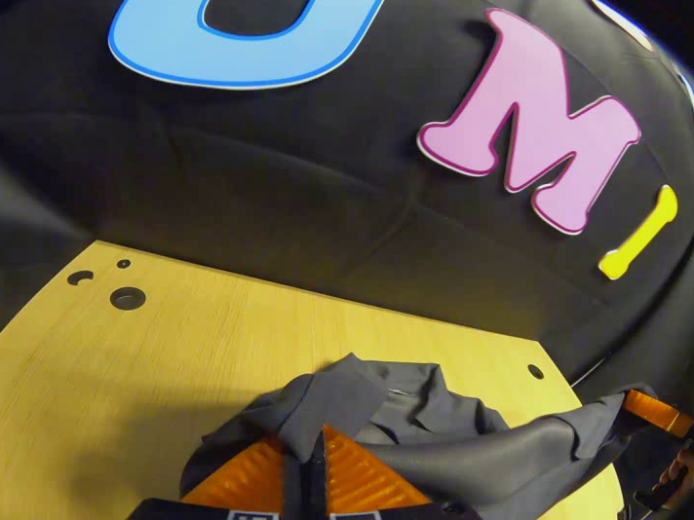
Operator: please estimate depth for point 141,456
A) 127 millimetres
B) 182 millimetres
C) 378 millimetres
D) 263 millimetres
Robot: B)
Operator: How far from point 412,106 is point 223,177?
A) 144 millimetres
B) 253 millimetres
C) 82 millimetres
Robot: B)
Operator: Estimate the camera's range to point 412,106.
A) 157 millimetres
B) 325 millimetres
Robot: B)
